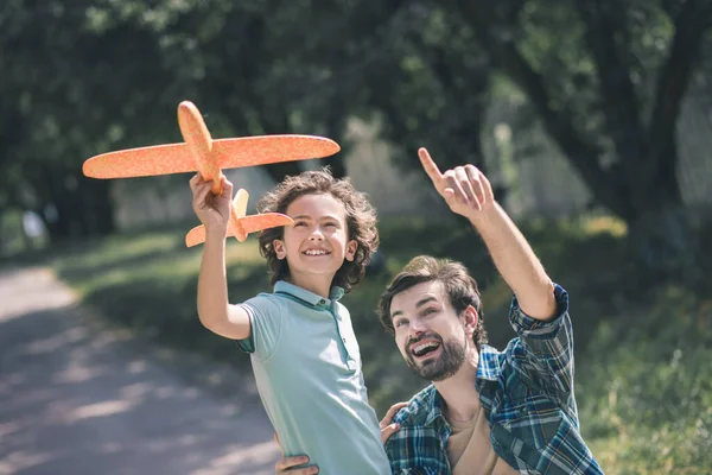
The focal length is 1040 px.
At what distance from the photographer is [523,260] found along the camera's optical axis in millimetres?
2488

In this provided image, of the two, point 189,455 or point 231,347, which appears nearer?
point 189,455

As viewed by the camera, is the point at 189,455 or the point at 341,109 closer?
the point at 189,455

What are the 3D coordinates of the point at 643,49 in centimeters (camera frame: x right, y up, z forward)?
(284, 186, 1030)

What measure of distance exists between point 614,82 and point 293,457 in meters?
7.50

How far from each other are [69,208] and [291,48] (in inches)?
985

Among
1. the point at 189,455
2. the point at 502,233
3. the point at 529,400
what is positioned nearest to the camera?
the point at 502,233

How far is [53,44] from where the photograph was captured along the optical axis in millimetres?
11328

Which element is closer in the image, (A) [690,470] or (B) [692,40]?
(A) [690,470]

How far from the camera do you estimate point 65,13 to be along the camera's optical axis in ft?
36.9

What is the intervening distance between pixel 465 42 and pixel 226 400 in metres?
4.71

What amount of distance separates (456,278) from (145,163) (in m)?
1.12

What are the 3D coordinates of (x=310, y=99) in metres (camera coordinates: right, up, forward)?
(-0.41, 1.25, 9.40)

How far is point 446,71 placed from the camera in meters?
11.3

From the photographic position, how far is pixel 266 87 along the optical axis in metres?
10.1

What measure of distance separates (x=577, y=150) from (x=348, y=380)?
762 cm

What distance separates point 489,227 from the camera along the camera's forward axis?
8.02ft

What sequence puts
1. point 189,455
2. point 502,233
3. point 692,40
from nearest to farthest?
point 502,233 → point 189,455 → point 692,40

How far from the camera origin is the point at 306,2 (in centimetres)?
1028

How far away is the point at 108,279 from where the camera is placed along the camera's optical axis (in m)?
19.1

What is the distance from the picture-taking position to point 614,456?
5664 mm

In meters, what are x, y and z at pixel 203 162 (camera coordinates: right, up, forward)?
(-0.37, 0.18, 2.50)

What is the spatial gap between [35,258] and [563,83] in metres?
21.8
